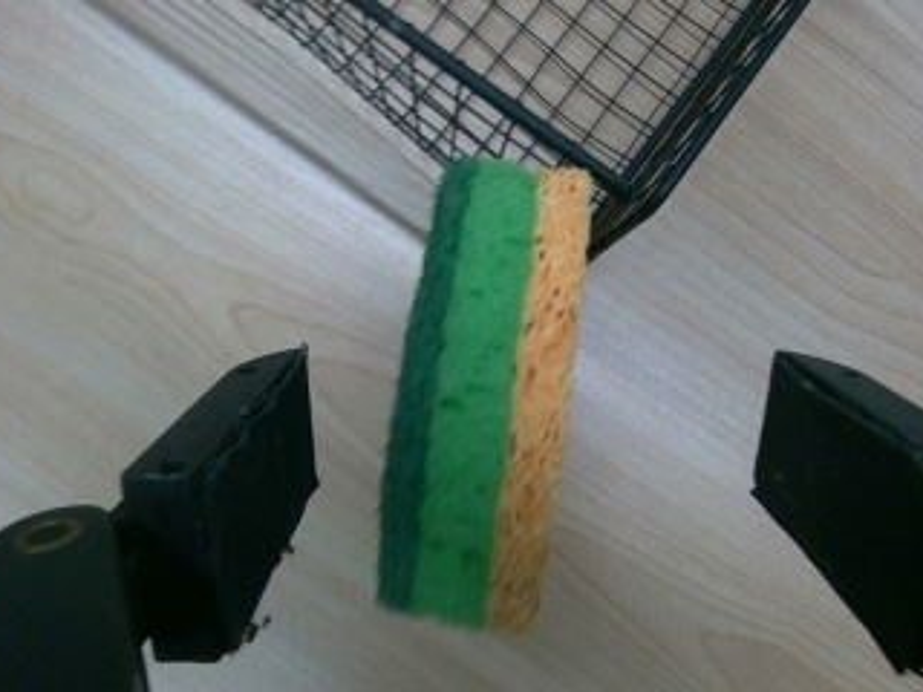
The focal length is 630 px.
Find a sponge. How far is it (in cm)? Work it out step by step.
Location: (488, 361)
Edges: (449, 620), (519, 167)
Apparent span = sqrt((519 - 449)^2 + (620 - 167)^2) = 458 px
True span: about 7.5 cm
Distance from the camera = focal length * true span / apparent span = 630 * 7.5 / 458 = 10.3 cm
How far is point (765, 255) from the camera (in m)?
0.203
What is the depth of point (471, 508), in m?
0.095
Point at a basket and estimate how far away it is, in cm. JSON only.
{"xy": [595, 85], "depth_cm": 20.4}
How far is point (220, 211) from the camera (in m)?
0.197
